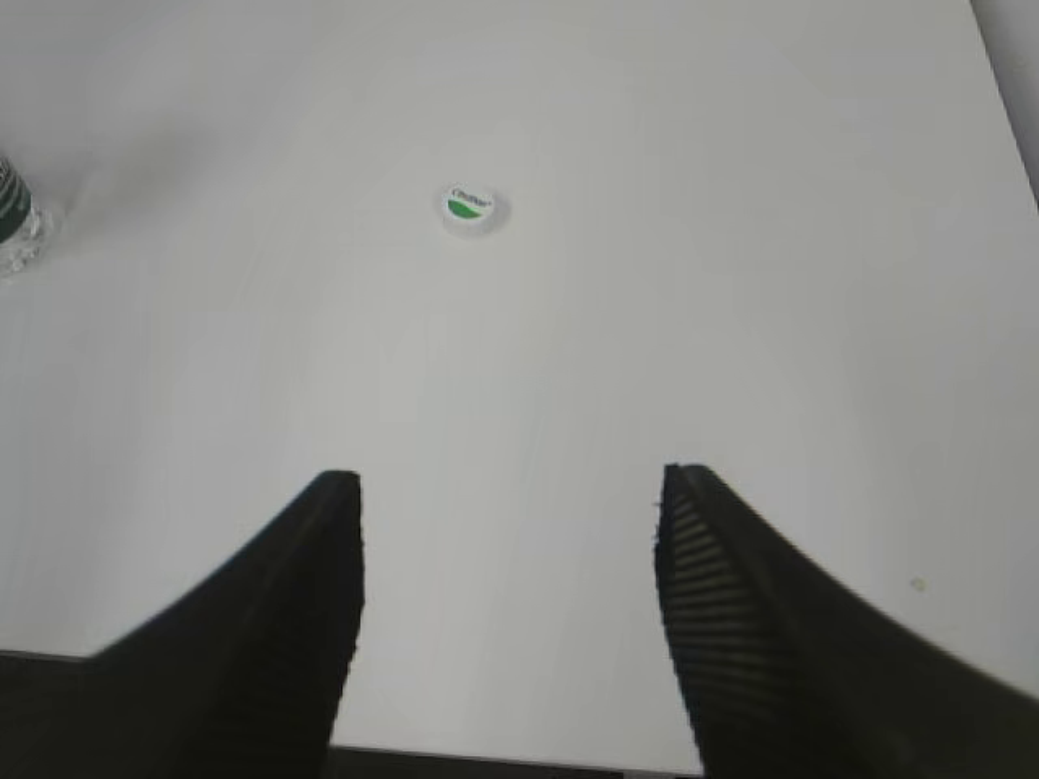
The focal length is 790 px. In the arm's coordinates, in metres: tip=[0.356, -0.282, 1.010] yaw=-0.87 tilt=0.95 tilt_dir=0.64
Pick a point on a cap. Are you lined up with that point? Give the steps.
Cap: at (469, 206)
Where the gripper would land, going straight down: (457, 711)
Gap right in the image ≈ 0.000 m
Gap up in the image ≈ 0.263 m
Image right, in the arm's axes = (cos(yaw), sin(yaw)) = (cos(-0.87), sin(-0.87)) = (0.645, -0.764)
Image up, in the arm's axes = (-sin(yaw), cos(yaw)) = (0.764, 0.645)
Move = gap right · image right + gap up · image up = 0.000 · (0.645, -0.764) + 0.263 · (0.764, 0.645) = (0.201, 0.170) m
Goal = tip + move = (0.356, -0.282) + (0.201, 0.170) = (0.557, -0.112) m
Distance to move = √(0.201² + 0.170²) = 0.263 m
Lined up (within 0.02 m)? 0.263 ≥ 0.02, so no
